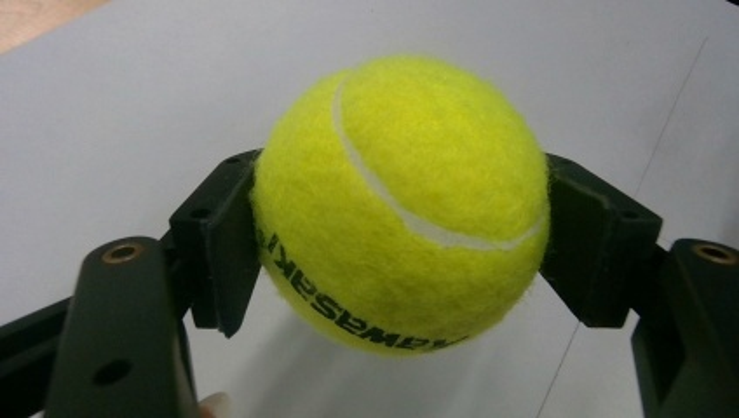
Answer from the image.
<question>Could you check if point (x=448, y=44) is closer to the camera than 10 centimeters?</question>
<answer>No.</answer>
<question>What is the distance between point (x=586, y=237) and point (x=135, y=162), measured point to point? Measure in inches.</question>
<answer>I'd say 7.1 inches.</answer>
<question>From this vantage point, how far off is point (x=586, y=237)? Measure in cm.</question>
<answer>It's about 8.5 centimeters away.</answer>
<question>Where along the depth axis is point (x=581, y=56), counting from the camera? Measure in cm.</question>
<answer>Point (x=581, y=56) sits about 24.9 centimeters away.</answer>
